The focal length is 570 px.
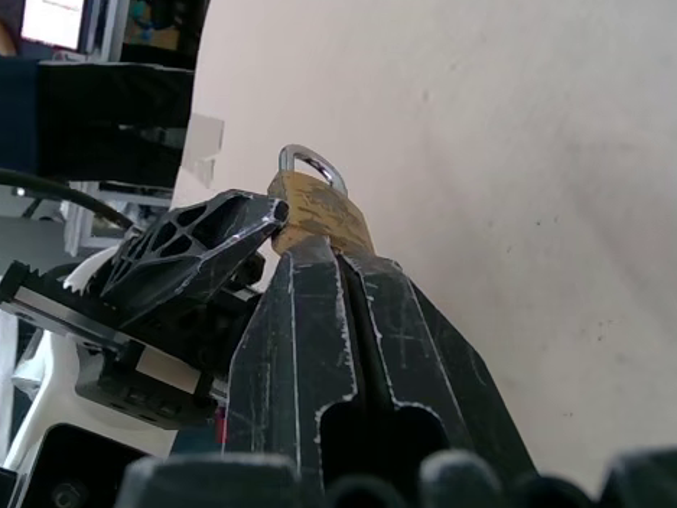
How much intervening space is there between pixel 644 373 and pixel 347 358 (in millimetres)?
118

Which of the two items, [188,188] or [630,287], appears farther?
[188,188]

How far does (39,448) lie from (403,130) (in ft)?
0.598

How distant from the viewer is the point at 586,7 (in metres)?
0.176

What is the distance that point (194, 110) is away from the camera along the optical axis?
22.07 inches

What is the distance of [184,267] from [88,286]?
0.045 meters

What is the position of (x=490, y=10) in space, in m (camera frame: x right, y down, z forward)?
(0.056, -0.090, 0.212)

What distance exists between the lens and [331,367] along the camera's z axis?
6.2 centimetres

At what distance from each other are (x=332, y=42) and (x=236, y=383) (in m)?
0.282

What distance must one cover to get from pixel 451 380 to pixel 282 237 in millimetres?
68

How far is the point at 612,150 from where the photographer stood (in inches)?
6.47

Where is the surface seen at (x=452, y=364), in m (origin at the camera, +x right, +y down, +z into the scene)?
(0.013, 0.013, 0.067)

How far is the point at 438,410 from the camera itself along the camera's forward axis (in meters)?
0.062

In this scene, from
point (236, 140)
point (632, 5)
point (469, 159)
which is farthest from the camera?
point (236, 140)

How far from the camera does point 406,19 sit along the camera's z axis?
0.257 meters

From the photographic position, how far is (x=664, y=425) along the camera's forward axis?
146mm

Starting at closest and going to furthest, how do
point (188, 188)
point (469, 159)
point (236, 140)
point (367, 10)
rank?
point (469, 159), point (367, 10), point (236, 140), point (188, 188)

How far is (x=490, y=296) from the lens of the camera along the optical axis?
0.197 meters

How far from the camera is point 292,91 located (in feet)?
1.160

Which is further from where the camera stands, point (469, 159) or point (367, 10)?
point (367, 10)

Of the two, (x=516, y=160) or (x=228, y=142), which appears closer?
(x=516, y=160)

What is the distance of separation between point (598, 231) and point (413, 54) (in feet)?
0.406

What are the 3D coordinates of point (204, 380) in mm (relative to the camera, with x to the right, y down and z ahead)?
(-39, 36, 163)
